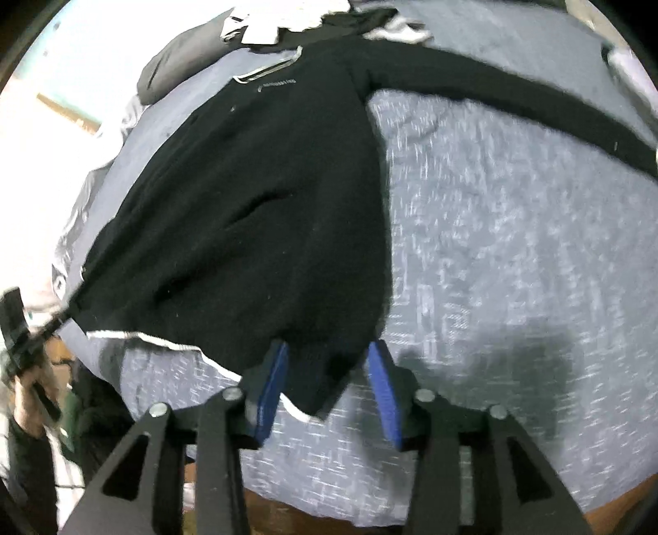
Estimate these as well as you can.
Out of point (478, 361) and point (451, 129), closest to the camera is point (478, 361).
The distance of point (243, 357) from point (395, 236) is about 14.5 centimetres.
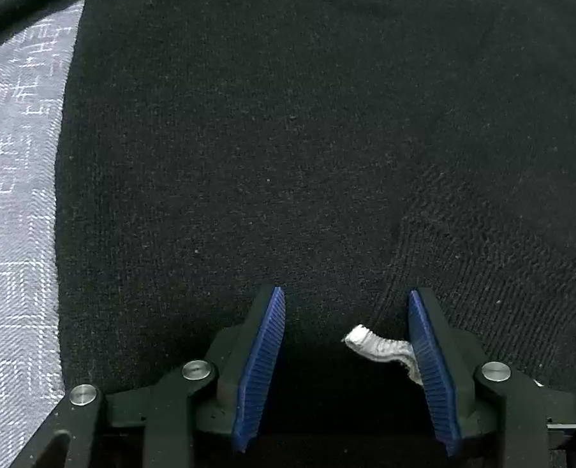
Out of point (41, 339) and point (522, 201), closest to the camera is point (41, 339).
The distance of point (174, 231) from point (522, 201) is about 12.6 centimetres.
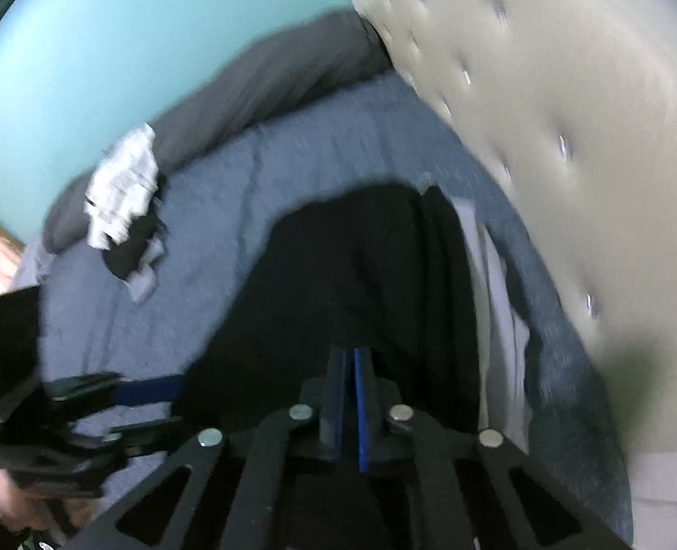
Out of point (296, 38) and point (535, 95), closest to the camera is point (535, 95).
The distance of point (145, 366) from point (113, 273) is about 40.5 centimetres.
